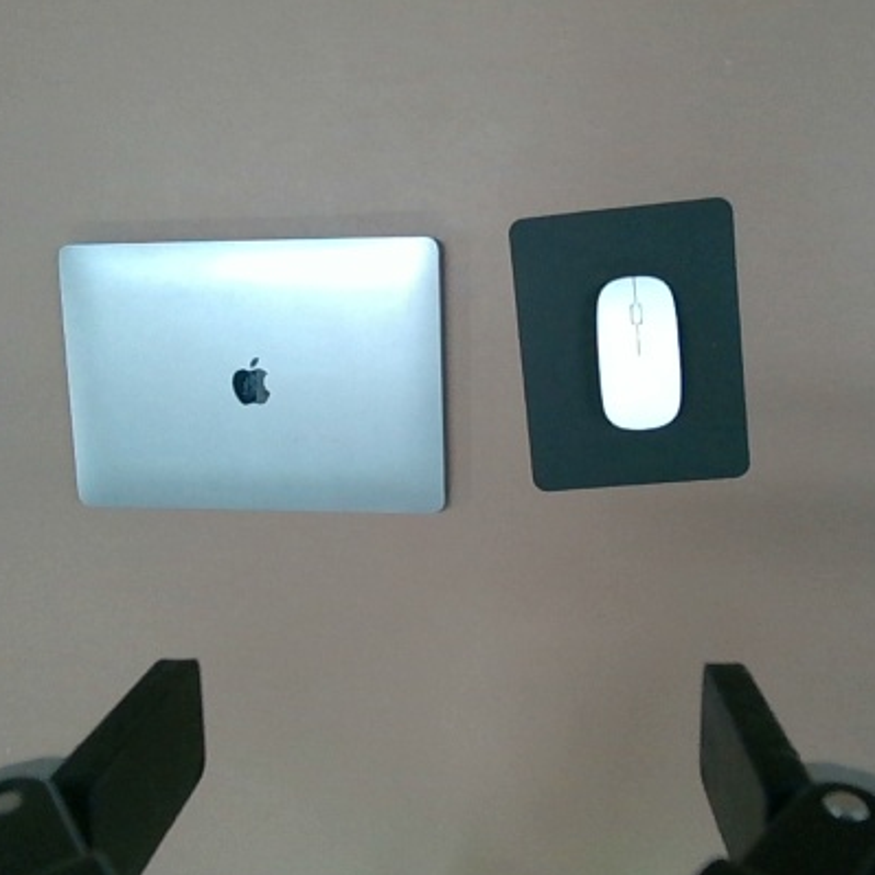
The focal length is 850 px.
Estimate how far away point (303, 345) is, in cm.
65.3
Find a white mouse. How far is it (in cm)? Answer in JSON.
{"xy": [637, 316], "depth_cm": 62.7}
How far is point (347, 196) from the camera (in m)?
0.64
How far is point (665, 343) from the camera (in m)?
0.63
